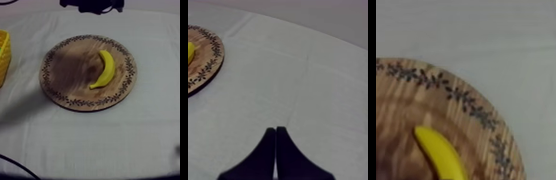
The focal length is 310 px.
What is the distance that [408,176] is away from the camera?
37.6 cm

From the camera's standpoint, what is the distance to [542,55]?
490 millimetres

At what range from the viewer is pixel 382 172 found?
0.371 metres

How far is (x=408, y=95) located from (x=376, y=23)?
0.453 ft

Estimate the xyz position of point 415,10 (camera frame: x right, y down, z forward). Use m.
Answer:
(-0.082, -0.126, 0.487)

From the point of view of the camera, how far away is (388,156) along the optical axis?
14.94 inches

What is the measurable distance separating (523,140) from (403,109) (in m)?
0.167

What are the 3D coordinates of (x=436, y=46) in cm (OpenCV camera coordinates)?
(-4.5, -6.6, 47.4)

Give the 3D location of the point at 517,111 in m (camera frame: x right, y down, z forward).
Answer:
(0.073, 0.031, 0.442)

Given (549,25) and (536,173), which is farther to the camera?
(549,25)

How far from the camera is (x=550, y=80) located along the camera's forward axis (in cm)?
47.2

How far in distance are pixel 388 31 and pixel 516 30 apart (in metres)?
0.206

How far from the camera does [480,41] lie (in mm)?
490

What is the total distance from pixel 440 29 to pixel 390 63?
0.352ft

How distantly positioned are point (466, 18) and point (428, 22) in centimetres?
6.2

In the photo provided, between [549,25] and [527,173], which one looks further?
[549,25]

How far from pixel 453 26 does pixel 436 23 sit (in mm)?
26

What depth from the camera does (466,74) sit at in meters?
0.463

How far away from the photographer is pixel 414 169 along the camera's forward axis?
0.381 m

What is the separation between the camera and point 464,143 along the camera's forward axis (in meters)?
0.386

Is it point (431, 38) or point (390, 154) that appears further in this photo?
point (431, 38)
